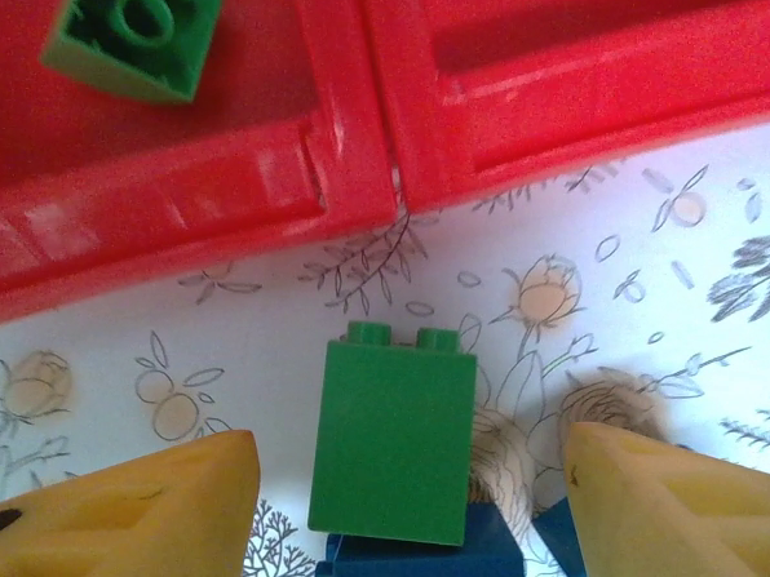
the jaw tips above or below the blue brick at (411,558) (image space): Above.
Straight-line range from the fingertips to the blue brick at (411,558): 2.5 cm.
